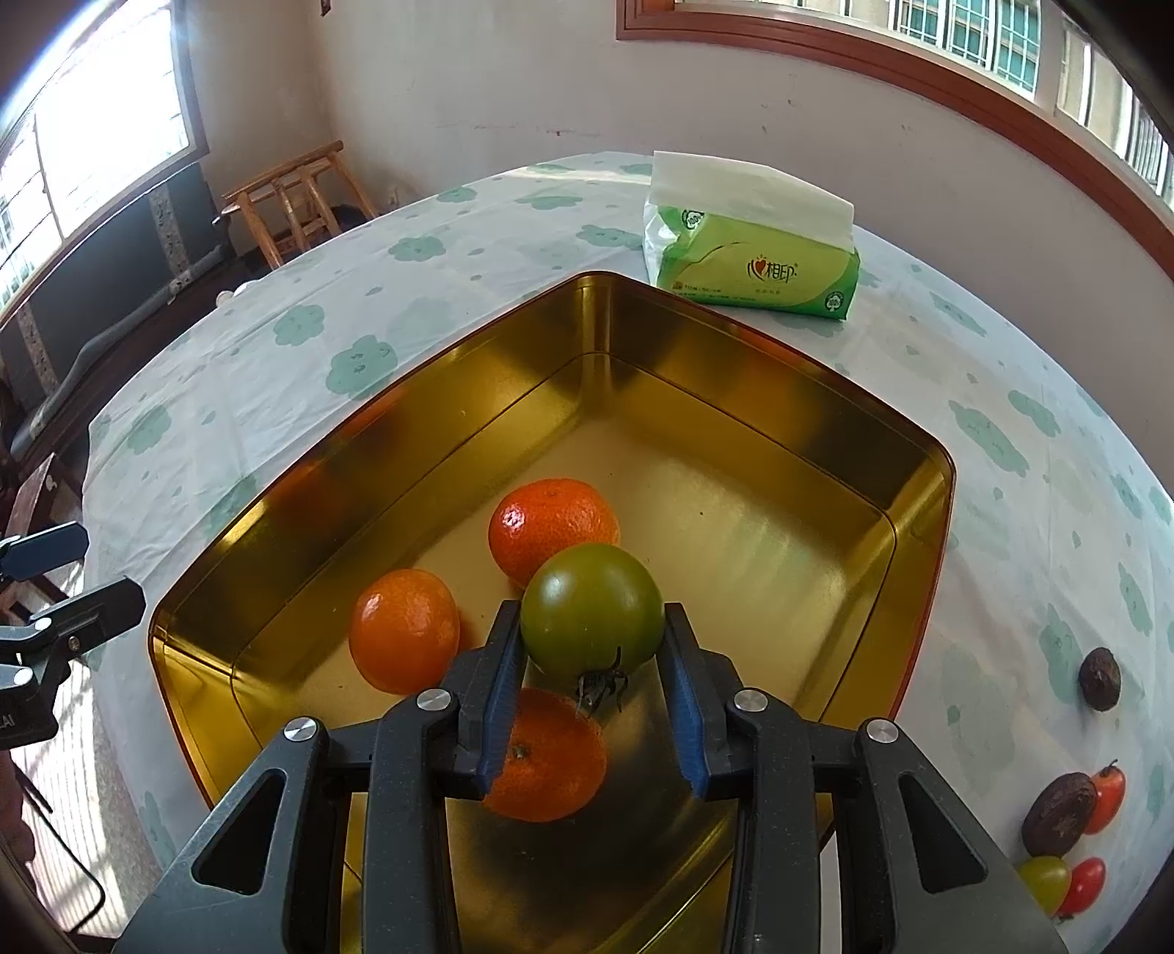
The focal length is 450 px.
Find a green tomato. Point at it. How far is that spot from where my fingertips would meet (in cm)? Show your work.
Where the fingertips would meet: pixel (592, 621), depth ~ 12.9 cm
Green tomato: pixel (593, 601), depth ~ 9.8 cm
Ahead = object depth - fingertip depth = 9.8 - 12.9 = -3.1 cm
Right of the fingertips ~ 0.0 cm
Down from the fingertips ~ -1.3 cm
Straight-line distance = sqrt(ahead**2 + right**2 + down**2) = sqrt((-3.1)**2 + 0.0**2 + (-1.3)**2) = 3.4 cm
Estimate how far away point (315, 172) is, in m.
1.140
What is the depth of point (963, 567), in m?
0.153
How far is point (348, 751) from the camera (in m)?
0.067
